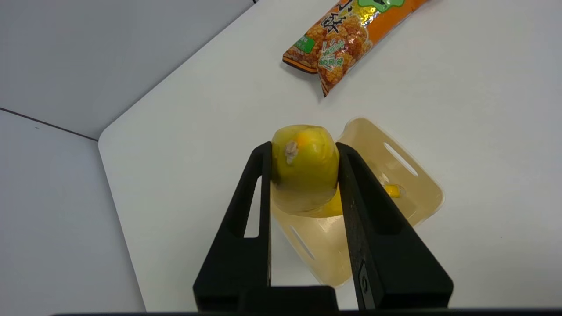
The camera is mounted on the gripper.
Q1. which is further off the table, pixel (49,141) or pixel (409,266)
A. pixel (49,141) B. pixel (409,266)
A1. B.

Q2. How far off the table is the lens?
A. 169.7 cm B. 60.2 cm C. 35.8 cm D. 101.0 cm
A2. C.

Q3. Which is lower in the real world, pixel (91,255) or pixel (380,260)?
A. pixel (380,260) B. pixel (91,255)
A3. B.

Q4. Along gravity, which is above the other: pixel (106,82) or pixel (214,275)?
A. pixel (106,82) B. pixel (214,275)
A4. B.

